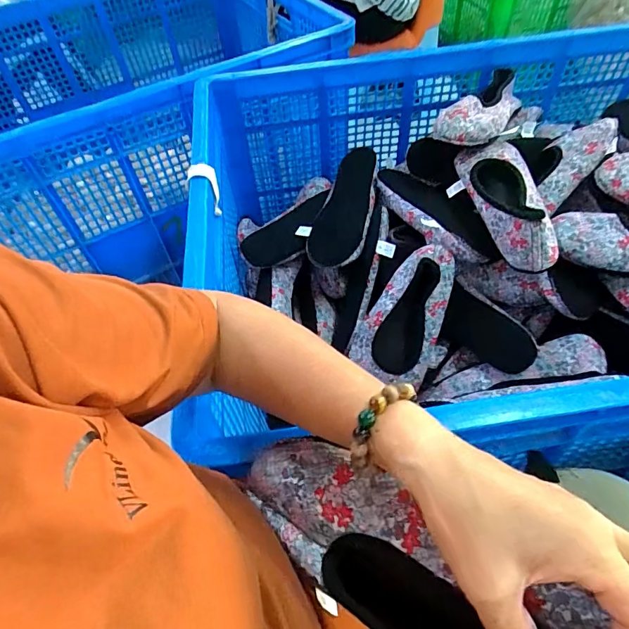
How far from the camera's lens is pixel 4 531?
0.149 meters

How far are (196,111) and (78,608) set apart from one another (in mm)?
795

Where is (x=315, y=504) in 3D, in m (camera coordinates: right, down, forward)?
(0.001, 0.125, 0.291)

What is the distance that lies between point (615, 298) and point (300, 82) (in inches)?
23.66

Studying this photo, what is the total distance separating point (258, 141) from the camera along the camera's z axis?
0.836 m

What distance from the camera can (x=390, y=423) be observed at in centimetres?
24.1

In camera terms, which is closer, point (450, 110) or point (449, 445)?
point (449, 445)

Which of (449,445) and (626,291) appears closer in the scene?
(449,445)

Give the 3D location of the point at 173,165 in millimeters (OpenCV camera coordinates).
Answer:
(-270, -285, 848)

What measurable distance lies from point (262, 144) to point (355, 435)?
2.363 feet

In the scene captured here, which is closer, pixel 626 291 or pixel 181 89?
pixel 626 291

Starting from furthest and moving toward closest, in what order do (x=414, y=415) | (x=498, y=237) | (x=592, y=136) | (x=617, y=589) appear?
(x=592, y=136) → (x=498, y=237) → (x=414, y=415) → (x=617, y=589)

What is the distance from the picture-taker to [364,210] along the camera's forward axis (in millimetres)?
758

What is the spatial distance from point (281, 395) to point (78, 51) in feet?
4.423

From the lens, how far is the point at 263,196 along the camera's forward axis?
0.926m

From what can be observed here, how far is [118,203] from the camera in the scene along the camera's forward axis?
0.870 meters

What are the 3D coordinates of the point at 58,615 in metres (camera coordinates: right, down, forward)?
(-0.094, 0.110, 0.162)

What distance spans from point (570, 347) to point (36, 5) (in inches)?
56.43

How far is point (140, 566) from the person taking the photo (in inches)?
7.25

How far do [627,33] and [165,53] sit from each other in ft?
3.914

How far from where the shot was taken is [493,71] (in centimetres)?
81.9

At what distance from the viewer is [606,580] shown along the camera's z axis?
188 mm

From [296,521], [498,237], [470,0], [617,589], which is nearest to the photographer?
[617,589]
